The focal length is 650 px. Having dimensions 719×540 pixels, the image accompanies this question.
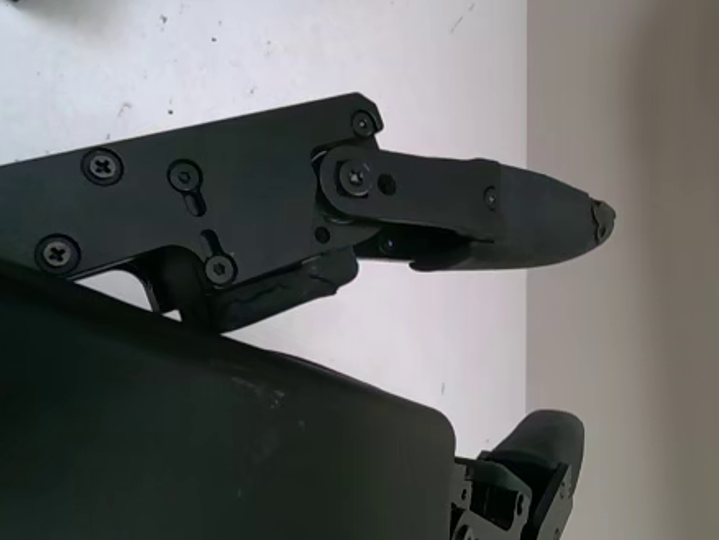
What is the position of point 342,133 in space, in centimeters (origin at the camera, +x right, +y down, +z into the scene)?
(-0.2, -1.9, 9.1)

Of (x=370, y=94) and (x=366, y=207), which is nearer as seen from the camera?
(x=366, y=207)

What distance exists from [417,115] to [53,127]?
34.7 centimetres

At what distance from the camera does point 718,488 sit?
591 millimetres

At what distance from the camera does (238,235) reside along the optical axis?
82 mm

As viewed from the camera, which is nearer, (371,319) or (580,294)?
(371,319)

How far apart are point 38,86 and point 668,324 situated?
65.4 centimetres

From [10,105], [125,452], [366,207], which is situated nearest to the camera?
[125,452]

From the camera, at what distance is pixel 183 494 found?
63 mm

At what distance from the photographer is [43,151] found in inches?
8.80

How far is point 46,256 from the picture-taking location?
70 millimetres

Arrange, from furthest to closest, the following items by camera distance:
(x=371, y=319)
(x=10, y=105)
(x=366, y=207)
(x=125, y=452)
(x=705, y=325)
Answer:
(x=705, y=325) > (x=371, y=319) > (x=10, y=105) > (x=366, y=207) > (x=125, y=452)

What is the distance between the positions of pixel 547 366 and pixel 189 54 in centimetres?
57.0

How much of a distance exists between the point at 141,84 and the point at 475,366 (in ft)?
1.316

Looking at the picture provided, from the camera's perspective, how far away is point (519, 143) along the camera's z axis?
839mm

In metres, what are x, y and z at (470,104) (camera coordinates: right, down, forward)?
(0.116, -0.174, 0.666)

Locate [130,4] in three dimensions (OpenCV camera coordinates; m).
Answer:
(-0.092, -0.108, 0.263)

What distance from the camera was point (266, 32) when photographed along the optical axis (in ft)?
1.134

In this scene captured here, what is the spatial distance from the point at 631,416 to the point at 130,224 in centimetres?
68.2

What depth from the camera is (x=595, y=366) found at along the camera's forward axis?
0.706 metres

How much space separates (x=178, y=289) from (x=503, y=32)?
2.758 feet

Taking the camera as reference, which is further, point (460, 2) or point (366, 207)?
point (460, 2)

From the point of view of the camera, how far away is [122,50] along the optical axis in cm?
25.7
